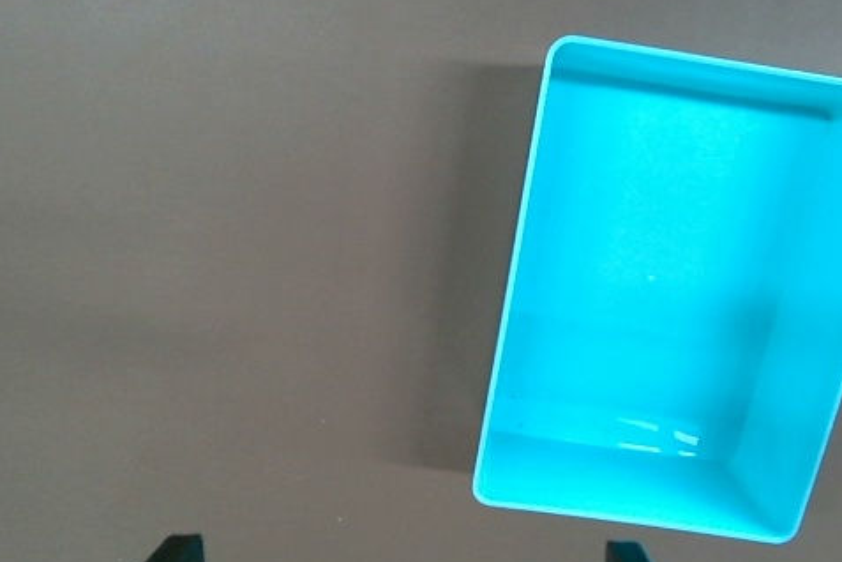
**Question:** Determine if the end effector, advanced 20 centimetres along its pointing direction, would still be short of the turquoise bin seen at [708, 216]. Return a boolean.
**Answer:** true

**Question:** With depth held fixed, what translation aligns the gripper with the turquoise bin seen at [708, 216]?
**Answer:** 21.2 centimetres to the right, 8.7 centimetres up

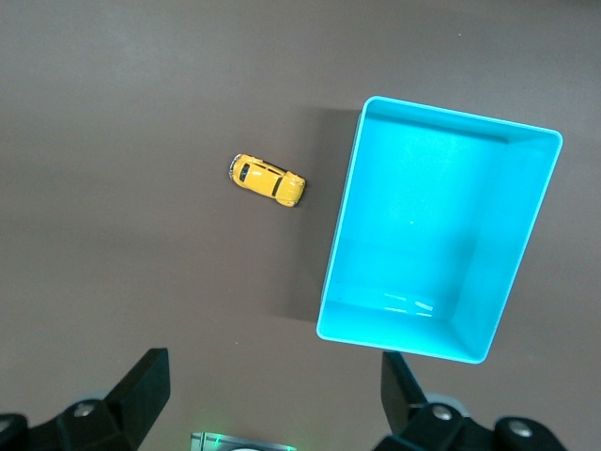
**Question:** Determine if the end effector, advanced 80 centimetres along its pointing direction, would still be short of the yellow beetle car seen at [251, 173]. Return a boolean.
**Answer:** false

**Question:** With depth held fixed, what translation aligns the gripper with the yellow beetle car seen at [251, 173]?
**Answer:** 5.8 centimetres to the left, 9.4 centimetres up

